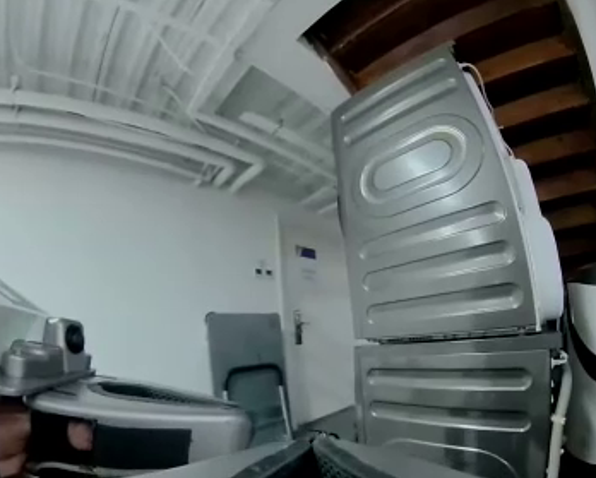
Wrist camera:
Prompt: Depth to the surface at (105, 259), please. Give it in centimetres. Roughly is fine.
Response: Around 149 cm

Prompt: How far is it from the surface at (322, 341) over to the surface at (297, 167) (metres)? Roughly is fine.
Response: Around 1.74 m

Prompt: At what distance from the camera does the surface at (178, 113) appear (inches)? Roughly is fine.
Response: Around 73 in

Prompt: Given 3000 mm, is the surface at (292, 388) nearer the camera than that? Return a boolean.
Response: True

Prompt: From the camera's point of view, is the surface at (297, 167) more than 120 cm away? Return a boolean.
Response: True

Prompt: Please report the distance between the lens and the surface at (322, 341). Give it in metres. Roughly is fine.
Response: Around 2.42 m

